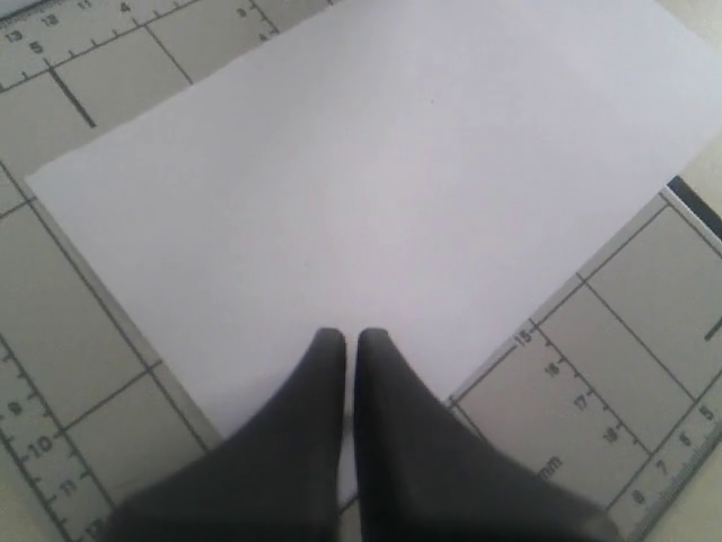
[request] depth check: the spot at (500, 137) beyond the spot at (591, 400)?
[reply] yes
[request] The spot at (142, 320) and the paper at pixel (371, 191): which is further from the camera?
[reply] the paper at pixel (371, 191)
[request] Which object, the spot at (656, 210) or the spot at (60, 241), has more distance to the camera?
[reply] the spot at (656, 210)
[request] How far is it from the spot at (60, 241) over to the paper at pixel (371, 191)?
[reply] roughly 0.078 m
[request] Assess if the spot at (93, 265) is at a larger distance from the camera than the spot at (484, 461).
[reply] yes
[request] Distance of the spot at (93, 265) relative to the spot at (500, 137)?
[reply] roughly 0.117 m
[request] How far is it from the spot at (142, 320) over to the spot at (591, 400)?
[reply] roughly 0.111 m
